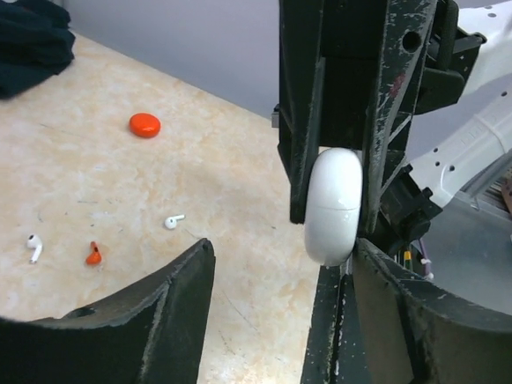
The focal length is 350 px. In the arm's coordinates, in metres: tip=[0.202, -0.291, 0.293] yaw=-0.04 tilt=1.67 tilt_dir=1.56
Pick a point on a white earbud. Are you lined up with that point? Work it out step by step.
White earbud: at (33, 242)
Spot straight below the gripper: (284, 247)
Offset right in the picture: about -0.220 m
Offset up in the picture: about 0.148 m
Picture right, in the arm's axes = (cos(yaw), sin(yaw)) = (cos(-0.04), sin(-0.04)) = (0.999, -0.040)
Picture up, in the arm's axes = (-sin(yaw), cos(yaw)) = (0.040, 0.999)
Move = offset right * picture right + offset up * picture up = -0.220 * (0.999, -0.040) + 0.148 * (0.040, 0.999) = (-0.214, 0.157) m
New position = tip + move = (0.202, -0.291) + (-0.214, 0.157) = (-0.012, -0.134) m
Distance to move = sqrt((-0.214)^2 + 0.157^2) = 0.265 m
Lined up (within 0.02 m)? 0.265 >= 0.02, so no
